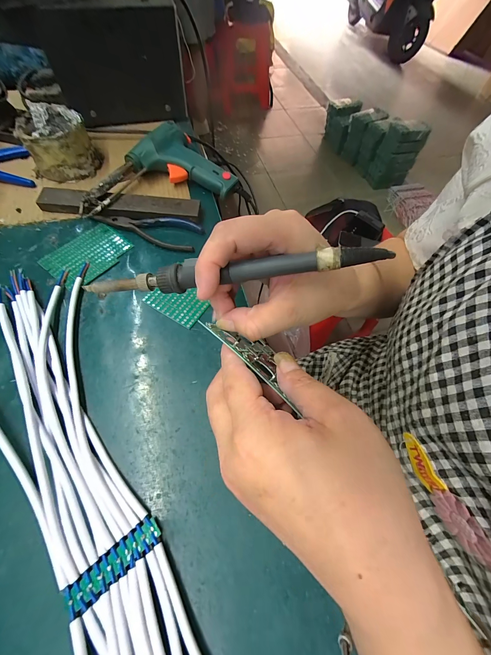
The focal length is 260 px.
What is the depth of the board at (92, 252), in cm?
32.9
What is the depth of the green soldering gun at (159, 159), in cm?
37.2
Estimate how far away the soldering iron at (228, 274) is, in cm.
17.1
